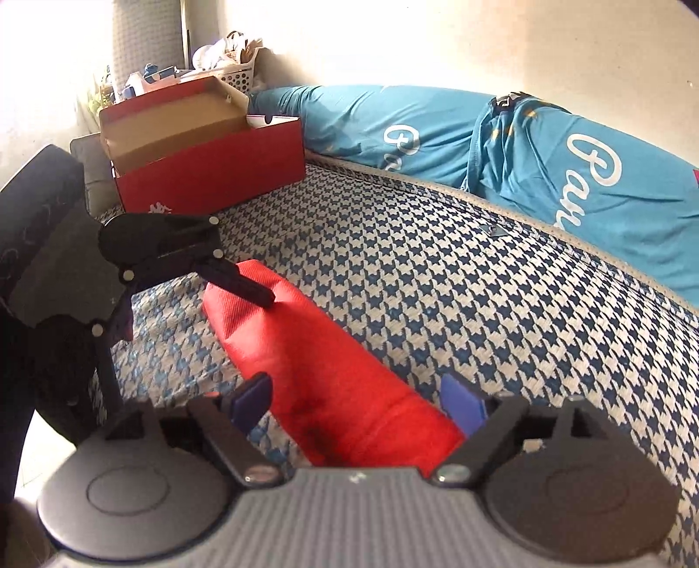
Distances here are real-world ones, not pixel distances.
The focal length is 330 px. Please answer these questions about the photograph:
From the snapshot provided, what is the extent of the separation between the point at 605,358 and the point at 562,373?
0.05 m

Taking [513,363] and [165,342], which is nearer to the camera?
[513,363]

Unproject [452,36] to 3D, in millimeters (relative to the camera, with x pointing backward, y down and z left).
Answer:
(-414, -476, -170)

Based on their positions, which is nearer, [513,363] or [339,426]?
[339,426]

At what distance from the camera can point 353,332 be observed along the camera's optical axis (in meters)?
0.28

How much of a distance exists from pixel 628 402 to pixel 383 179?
1.581 feet

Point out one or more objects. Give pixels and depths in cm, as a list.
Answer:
- bag [323,362]: 17.7 cm
- open red shoebox [209,171]: 44.6 cm

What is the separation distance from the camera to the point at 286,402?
0.17m

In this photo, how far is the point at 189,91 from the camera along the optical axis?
2.123ft

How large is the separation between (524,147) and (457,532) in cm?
46.5

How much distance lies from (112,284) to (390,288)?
0.24m

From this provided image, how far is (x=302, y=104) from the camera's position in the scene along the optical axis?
0.67 metres

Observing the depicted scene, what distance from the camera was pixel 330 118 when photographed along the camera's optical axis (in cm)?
61.3

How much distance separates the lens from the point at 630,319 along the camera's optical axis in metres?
0.25

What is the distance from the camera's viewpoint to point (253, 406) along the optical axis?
0.379ft

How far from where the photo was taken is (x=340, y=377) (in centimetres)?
16.8

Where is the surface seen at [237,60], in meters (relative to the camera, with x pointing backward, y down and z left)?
(-0.769, -0.777, 0.382)

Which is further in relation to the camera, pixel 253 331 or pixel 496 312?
pixel 496 312
